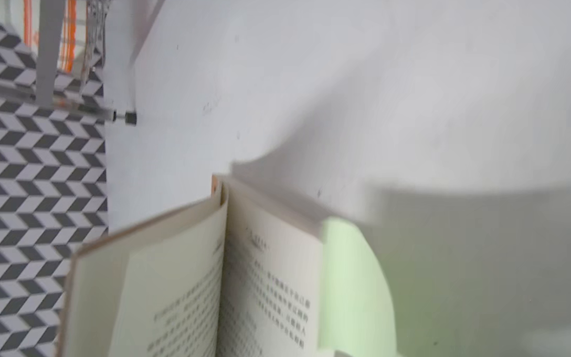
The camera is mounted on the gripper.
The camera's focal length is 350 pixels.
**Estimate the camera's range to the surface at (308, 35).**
about 0.166 metres

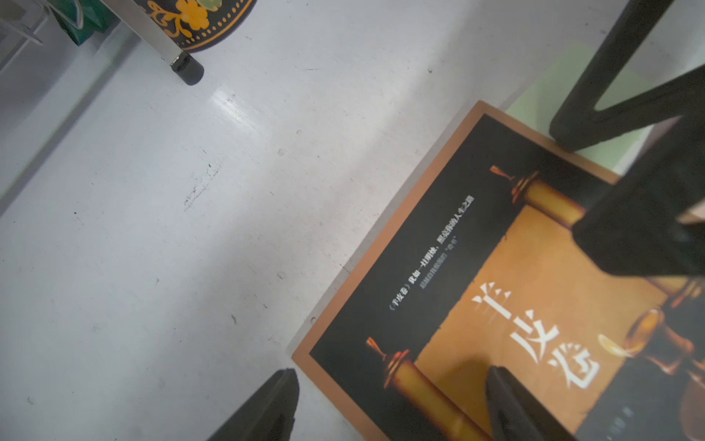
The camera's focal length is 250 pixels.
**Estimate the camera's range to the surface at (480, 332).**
about 0.112 metres

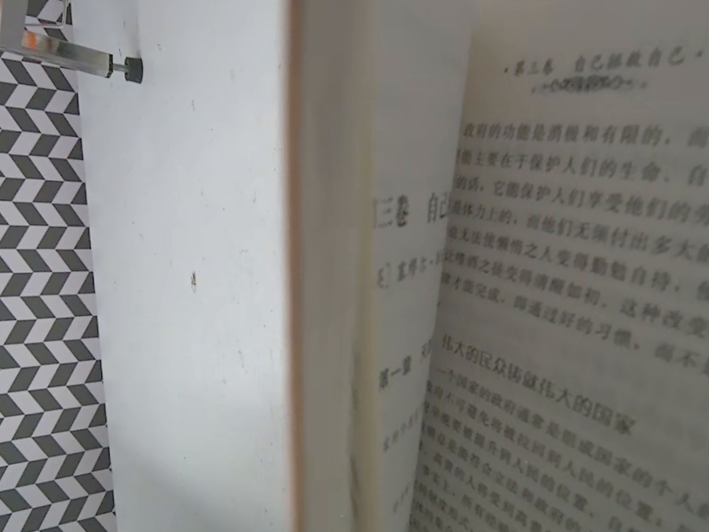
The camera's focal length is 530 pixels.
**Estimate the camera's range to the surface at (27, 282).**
about 0.535 metres

